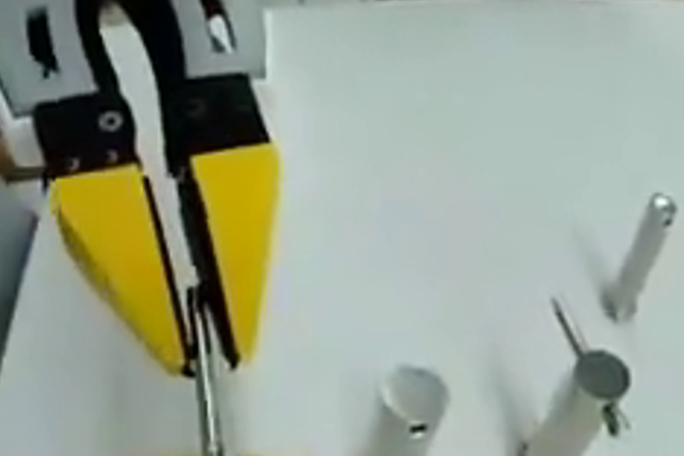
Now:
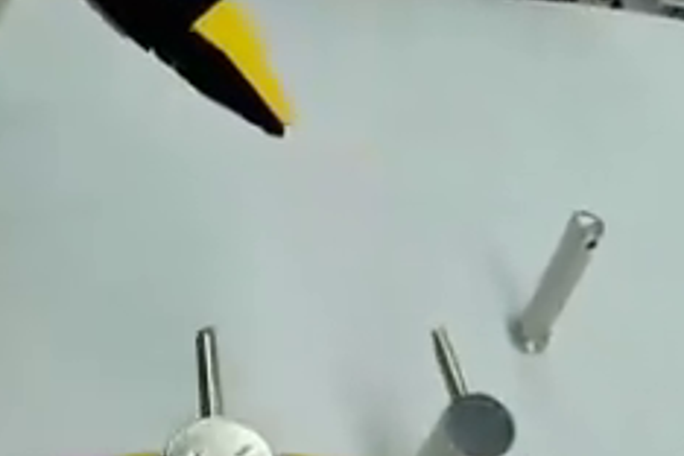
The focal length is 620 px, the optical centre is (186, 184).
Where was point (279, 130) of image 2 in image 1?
moved
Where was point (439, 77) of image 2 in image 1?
[508, 78]
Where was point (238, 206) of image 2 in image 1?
[349, 214]
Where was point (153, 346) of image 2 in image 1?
[296, 345]
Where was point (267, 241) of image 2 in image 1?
[381, 243]
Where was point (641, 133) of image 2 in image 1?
out of view
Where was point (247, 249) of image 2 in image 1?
[364, 252]
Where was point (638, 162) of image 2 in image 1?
out of view
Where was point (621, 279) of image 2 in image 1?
out of view
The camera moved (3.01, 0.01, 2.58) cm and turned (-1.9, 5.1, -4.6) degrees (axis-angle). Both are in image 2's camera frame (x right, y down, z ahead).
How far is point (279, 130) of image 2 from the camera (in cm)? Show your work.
Same point in image 1: it moved, so can't triangulate
Estimated depth ≈ 20.6 cm
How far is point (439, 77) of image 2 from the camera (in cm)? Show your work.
Same point in image 1: (508, 78)
Lens distortion: too large to triangulate
Estimated depth ≈ 39.1 cm
